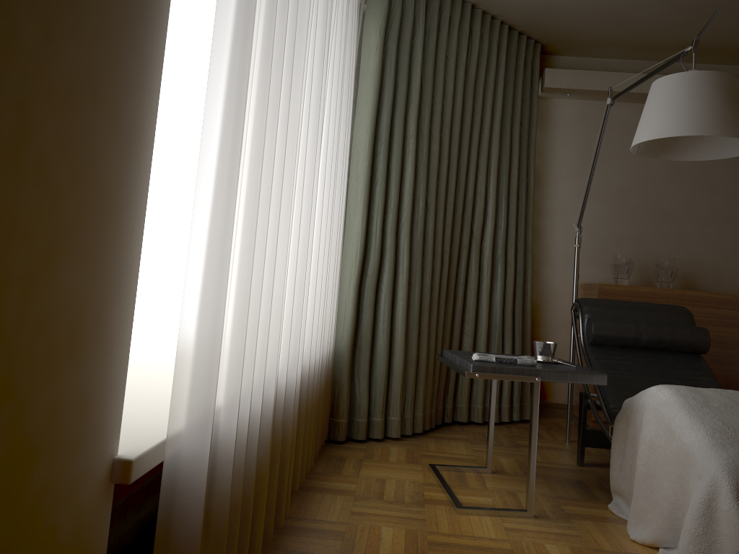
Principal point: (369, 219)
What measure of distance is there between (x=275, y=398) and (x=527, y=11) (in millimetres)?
2949

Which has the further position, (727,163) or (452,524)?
(727,163)

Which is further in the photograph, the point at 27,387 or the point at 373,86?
the point at 373,86

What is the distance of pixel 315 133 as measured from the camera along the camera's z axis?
2.02 metres

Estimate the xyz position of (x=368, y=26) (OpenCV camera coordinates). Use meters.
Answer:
(-0.01, -0.99, 3.27)

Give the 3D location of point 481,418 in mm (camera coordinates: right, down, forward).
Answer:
(662, 1174, 3758)

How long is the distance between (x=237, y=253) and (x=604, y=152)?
3.66 meters

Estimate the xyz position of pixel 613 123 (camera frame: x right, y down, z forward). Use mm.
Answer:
(1680, -662, 4398)

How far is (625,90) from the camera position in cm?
316

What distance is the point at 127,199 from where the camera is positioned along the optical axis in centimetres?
97

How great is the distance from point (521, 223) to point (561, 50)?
1268 millimetres

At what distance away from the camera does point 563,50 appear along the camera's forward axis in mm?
4357

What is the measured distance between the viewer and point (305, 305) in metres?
2.06

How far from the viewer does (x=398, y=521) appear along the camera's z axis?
6.97ft

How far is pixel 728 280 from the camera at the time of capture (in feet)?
13.9

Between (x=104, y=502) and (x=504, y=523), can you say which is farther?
(x=504, y=523)

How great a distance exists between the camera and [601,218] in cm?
433

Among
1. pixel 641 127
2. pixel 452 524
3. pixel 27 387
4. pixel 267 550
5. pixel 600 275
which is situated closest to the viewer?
pixel 27 387

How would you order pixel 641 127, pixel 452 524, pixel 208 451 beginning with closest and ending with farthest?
pixel 208 451 < pixel 452 524 < pixel 641 127

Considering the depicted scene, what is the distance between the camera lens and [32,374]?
754mm

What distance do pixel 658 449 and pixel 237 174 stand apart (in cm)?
173

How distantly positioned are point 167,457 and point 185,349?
168 millimetres

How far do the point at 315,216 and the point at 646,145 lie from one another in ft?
4.81
